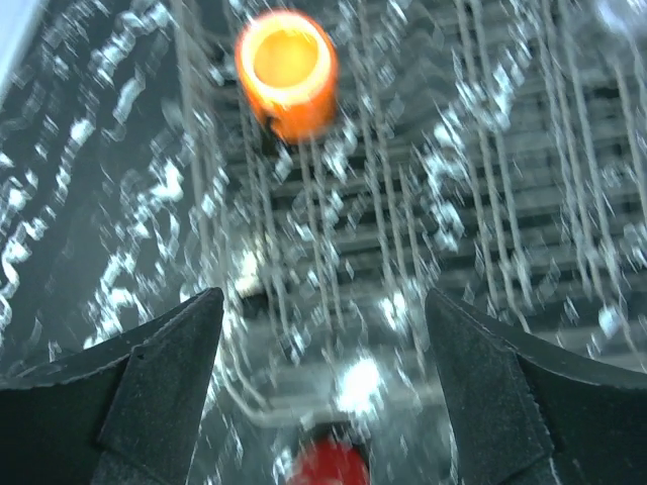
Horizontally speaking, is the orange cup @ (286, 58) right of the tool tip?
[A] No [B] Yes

A

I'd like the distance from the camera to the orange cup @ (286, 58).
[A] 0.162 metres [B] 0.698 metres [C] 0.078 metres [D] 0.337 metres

D

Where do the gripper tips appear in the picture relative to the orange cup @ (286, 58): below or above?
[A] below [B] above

A

